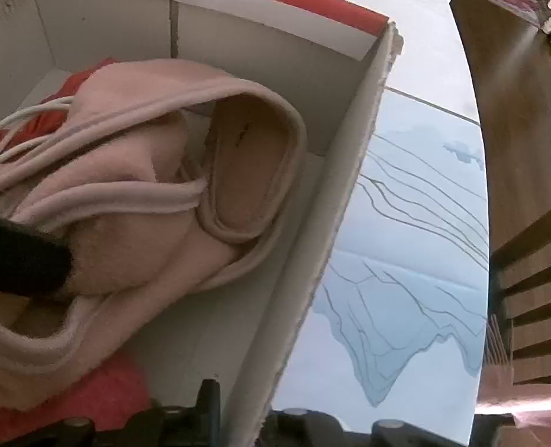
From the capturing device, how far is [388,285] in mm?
229

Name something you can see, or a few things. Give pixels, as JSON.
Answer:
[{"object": "box", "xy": [304, 263]}]

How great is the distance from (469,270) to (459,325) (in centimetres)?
3.6

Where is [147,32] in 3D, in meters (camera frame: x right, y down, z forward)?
(-0.066, -0.106, 0.220)

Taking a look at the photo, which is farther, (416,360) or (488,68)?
(488,68)

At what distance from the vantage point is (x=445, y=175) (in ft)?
0.900

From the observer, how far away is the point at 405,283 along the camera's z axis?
0.232 m

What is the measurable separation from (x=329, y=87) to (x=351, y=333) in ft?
0.395

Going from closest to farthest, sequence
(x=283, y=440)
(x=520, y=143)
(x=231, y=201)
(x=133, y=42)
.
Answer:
(x=283, y=440) < (x=231, y=201) < (x=133, y=42) < (x=520, y=143)

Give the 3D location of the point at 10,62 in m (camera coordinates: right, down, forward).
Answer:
(-0.147, -0.099, 0.212)

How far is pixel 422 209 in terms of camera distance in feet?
0.846

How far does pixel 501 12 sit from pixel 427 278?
268.4 cm

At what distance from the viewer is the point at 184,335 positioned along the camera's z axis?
0.610ft

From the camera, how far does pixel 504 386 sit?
1.781ft

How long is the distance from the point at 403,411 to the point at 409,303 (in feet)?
0.189

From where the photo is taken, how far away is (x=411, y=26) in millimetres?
322

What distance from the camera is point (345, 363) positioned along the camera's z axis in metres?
0.205
